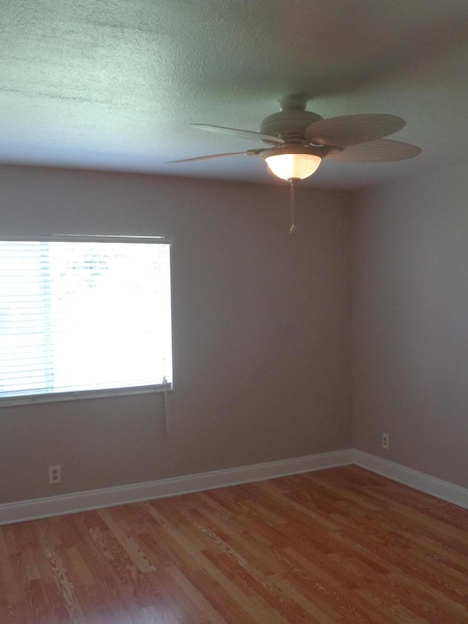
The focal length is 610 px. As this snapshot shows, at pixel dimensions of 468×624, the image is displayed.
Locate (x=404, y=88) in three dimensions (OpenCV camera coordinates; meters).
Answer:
(0.75, -0.98, 2.65)

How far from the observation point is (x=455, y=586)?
312cm

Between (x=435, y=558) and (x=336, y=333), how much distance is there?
231 centimetres

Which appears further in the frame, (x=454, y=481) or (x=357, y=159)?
(x=454, y=481)

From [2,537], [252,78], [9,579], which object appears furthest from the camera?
[2,537]

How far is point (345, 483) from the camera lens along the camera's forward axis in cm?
492

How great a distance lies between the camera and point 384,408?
512cm

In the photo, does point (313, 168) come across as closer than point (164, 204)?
Yes

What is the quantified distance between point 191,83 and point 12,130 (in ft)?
4.13

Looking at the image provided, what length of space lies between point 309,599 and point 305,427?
2.29 m

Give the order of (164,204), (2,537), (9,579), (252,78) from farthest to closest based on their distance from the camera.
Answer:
(164,204), (2,537), (9,579), (252,78)

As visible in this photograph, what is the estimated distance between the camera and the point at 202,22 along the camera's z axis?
6.49 feet

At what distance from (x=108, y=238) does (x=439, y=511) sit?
307cm

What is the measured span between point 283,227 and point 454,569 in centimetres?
292

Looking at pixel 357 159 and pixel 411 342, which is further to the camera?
pixel 411 342

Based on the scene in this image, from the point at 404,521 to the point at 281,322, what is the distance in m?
1.88

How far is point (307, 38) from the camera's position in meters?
2.10

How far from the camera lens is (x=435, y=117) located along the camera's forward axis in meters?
3.08

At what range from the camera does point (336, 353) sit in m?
5.40

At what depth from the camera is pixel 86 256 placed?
14.5 feet

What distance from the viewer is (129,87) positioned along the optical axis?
102 inches

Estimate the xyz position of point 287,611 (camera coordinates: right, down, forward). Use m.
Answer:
(0.26, 1.46, 2.93)

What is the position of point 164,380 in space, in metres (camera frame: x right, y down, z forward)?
(-0.53, 0.53, 4.70)
